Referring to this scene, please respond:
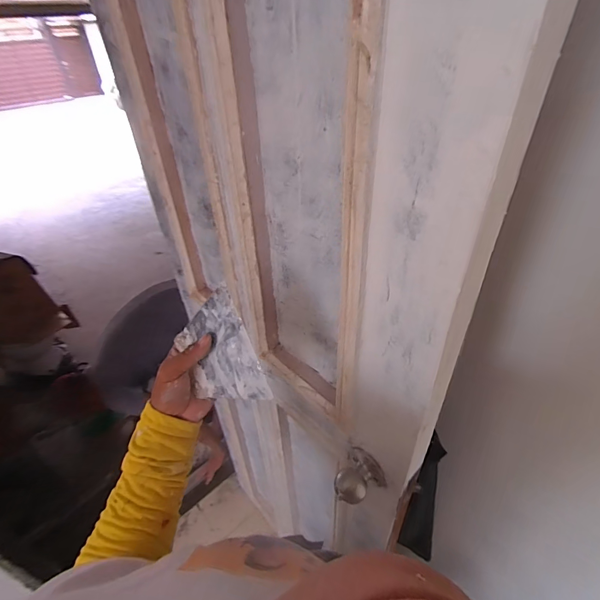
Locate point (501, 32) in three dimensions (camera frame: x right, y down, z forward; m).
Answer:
(0.114, -0.151, 0.201)

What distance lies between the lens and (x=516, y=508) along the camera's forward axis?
0.732 metres

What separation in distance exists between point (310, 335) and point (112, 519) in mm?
341

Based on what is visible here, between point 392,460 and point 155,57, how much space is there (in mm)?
705

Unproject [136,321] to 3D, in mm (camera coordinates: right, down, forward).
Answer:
(-686, 90, 1499)

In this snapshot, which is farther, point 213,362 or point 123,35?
point 123,35

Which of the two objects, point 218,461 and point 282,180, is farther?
point 218,461

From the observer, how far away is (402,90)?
25.8cm

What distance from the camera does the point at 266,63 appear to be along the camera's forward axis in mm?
382

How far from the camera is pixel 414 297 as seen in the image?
33.7 cm

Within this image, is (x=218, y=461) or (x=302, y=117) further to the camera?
(x=218, y=461)

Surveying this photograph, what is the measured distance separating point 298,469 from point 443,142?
90.1 centimetres

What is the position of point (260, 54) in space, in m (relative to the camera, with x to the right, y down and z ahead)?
(-0.043, -0.263, 0.382)

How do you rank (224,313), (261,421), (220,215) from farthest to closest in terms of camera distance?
(261,421), (220,215), (224,313)

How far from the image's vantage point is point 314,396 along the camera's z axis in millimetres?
582

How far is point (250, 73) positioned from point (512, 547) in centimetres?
97.1

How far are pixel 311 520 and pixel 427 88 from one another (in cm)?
109.0

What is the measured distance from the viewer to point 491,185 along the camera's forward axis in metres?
0.240

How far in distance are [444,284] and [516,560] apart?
767mm

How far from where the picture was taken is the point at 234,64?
1.252 feet

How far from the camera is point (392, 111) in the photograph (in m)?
0.271

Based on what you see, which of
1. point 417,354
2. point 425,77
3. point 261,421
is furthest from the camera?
point 261,421

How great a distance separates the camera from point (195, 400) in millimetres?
439
